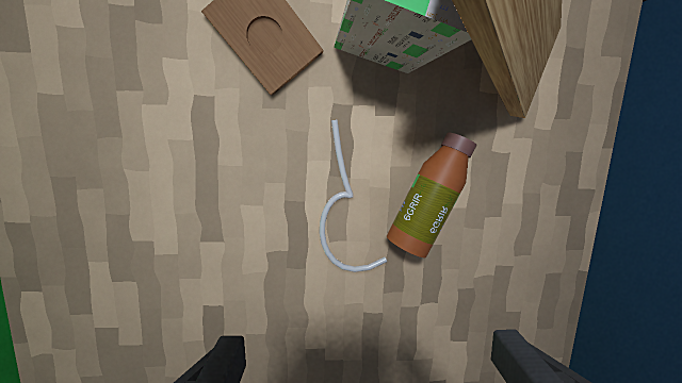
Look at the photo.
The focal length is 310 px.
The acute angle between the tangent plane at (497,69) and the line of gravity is 0 deg.
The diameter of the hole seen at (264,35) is 1.2 in.
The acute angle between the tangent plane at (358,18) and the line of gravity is 0 deg.
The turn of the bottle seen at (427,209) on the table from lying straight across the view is 65 deg.
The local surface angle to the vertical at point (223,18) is 90 deg.
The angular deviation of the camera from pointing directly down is 13 deg.
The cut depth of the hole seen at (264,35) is 0.2 in.
